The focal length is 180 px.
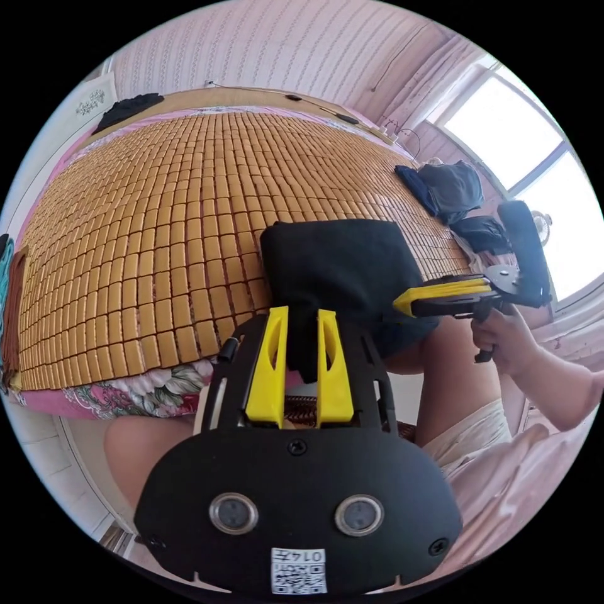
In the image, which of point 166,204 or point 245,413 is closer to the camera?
point 245,413

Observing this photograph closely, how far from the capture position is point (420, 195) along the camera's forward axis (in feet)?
1.575

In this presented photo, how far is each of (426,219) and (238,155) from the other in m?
0.586

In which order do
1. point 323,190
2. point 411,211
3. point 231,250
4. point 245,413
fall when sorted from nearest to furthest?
1. point 245,413
2. point 231,250
3. point 323,190
4. point 411,211

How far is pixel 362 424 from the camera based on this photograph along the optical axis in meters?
0.056

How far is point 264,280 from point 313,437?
200mm

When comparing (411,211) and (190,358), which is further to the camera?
(411,211)

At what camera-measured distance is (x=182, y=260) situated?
19.9 cm

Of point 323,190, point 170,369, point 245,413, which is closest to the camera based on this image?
point 245,413

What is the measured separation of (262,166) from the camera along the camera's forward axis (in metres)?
0.311

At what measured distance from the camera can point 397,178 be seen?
50.7cm

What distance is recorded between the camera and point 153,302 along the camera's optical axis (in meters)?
0.172

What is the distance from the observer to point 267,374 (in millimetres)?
75

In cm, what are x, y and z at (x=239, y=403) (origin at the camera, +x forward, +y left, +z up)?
(6.1, 2.6, -3.8)

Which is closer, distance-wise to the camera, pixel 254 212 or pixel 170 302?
pixel 170 302

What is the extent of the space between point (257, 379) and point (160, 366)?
16.9 centimetres

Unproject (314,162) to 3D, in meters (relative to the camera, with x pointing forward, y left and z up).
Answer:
(0.371, -0.024, 0.379)

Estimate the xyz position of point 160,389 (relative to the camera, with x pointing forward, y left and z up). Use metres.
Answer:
(0.156, 0.172, -0.097)

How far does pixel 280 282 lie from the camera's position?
0.182 m

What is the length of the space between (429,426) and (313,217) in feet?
1.446

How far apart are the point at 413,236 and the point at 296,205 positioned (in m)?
0.312

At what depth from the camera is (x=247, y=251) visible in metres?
0.231

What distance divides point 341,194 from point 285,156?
180 mm
